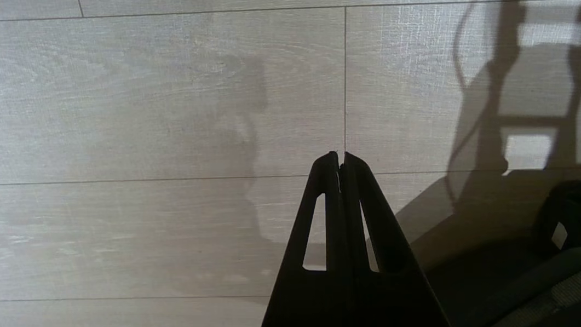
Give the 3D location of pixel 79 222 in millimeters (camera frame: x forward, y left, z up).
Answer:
(509, 294, -82)

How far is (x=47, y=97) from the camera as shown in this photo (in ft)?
1.458

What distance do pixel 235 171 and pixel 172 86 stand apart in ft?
0.414

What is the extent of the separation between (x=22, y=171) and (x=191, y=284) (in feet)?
0.888

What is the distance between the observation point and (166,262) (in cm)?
52.5

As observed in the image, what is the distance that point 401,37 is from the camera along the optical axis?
1.291 ft

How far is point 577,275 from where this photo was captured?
0.887 feet

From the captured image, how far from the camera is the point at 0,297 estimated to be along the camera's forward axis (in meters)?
0.568

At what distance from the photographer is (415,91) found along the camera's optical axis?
1.358ft

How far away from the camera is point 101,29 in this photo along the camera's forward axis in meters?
0.411

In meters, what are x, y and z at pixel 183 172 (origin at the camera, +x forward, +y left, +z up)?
(0.470, 0.138, -0.012)

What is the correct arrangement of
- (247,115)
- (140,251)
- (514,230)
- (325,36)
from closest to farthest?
(325,36) < (247,115) < (514,230) < (140,251)

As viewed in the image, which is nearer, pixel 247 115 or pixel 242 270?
pixel 247 115

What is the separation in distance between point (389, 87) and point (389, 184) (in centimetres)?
12.4

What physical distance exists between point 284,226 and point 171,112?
0.206 m

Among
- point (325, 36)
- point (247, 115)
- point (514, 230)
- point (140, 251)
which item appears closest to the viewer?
point (325, 36)

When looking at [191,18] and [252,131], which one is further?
[252,131]

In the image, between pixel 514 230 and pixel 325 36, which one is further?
pixel 514 230

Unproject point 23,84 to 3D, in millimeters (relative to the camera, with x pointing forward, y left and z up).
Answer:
(441, 316, 93)

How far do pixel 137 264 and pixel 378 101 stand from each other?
41.1 centimetres

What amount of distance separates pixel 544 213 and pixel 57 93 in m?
0.630

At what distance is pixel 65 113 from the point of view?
1.477 feet

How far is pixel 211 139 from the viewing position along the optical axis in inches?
17.75
